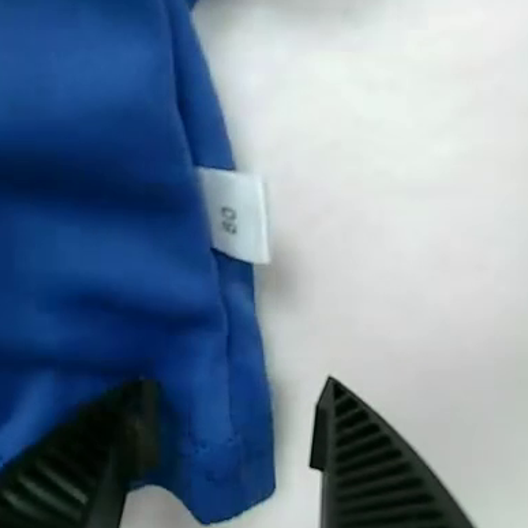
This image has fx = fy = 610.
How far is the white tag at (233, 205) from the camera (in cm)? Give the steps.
True size ≈ 1.8 cm
Edge pixels: (230, 170), (238, 260)
Size in the image = √((238 - 230)² + (260 - 170)²) = 90 px
Depth = focal length × true size / size in the image = 610 × 1.8 / 90 = 12.2 cm
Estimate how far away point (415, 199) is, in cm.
12.0
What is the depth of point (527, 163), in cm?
11.6
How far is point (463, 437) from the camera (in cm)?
13.9
